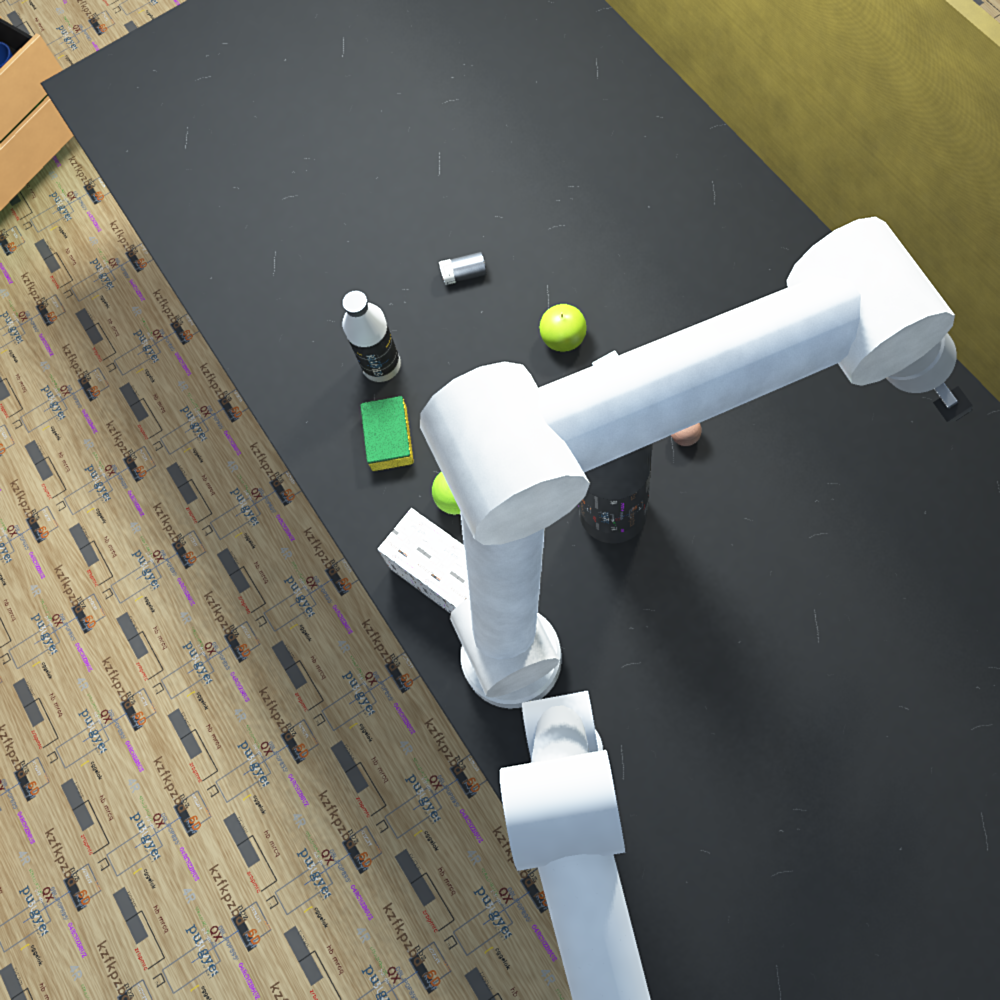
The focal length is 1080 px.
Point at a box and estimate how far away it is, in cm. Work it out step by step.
Position in the image: (427, 560)
Edge pixels: (414, 585), (450, 536)
Span in the image = √((450 − 414)² + (585 − 536)²) = 61 px
Physical span ≈ 7.4 cm
Distance from the camera = focal length × physical span / span in the image = 1080 × 7.4 / 61 = 131.0 cm
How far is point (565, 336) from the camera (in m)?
1.438
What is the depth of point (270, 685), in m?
2.227
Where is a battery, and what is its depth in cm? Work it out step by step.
Position in the image: (463, 268)
Edge pixels: (442, 273), (484, 263)
Span in the image = √((484 − 442)² + (273 − 263)²) = 43 px
Physical span ≈ 6.2 cm
Distance from the camera = focal length × physical span / span in the image = 1080 × 6.2 / 43 = 155.7 cm
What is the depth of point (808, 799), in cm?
124.3
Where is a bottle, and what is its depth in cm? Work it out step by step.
Position in the image: (370, 338)
Edge pixels: (350, 344), (387, 327)
Span in the image = √((387 − 350)² + (344 − 327)²) = 41 px
Physical span ≈ 5.3 cm
Distance from the camera = focal length × physical span / span in the image = 1080 × 5.3 / 41 = 139.6 cm
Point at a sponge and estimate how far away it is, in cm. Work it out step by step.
Position in the image: (386, 433)
Edge pixels: (382, 400), (391, 467)
Span in the image = √((391 − 382)² + (467 − 400)²) = 68 px
Physical span ≈ 9.3 cm
Distance from the camera = focal length × physical span / span in the image = 1080 × 9.3 / 68 = 147.7 cm
